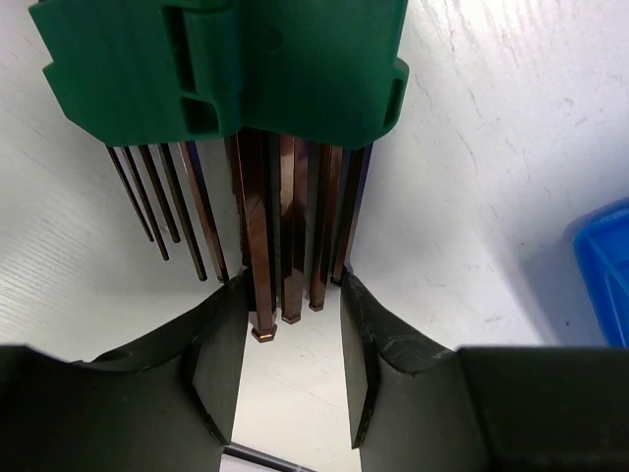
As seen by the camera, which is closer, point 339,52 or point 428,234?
point 339,52

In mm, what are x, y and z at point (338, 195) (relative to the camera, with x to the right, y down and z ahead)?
(10, -14, 118)

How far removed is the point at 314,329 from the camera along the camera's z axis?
17.6cm

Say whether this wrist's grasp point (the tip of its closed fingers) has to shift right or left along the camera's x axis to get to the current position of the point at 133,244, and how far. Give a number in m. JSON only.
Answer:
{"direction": "left", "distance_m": 0.055}

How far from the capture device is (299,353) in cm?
19.1

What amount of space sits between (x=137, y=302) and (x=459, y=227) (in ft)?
0.423

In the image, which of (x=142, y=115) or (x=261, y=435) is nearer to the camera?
(x=142, y=115)

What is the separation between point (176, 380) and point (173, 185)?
6.2 centimetres

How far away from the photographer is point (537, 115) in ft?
0.338

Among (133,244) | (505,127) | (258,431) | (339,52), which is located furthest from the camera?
(258,431)

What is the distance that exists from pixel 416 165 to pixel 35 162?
0.110m

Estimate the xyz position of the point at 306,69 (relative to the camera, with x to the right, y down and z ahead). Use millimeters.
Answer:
(0, -30, 68)

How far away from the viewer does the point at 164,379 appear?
0.063 metres

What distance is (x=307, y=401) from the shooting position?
0.233 metres

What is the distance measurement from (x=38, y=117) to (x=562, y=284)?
7.54 inches

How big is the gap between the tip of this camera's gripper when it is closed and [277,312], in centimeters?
2.1

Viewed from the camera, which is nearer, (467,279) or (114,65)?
(114,65)

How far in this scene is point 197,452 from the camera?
3.24 inches

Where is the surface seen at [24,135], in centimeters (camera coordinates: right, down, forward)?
(-7.7, -2.8, 10.4)

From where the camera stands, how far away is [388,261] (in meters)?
0.144

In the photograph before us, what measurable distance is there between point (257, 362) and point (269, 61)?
161 millimetres

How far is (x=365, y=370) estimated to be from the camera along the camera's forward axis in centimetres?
6.9

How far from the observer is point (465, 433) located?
3.4 cm

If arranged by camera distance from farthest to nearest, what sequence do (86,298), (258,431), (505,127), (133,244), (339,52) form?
1. (258,431)
2. (86,298)
3. (133,244)
4. (505,127)
5. (339,52)

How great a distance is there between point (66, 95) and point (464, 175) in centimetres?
10.5

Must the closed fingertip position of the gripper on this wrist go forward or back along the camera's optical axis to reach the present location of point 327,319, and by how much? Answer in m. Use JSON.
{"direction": "forward", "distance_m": 0.021}

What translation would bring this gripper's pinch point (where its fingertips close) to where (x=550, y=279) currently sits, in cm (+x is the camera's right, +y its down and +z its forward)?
(10.4, -0.1, 0.5)
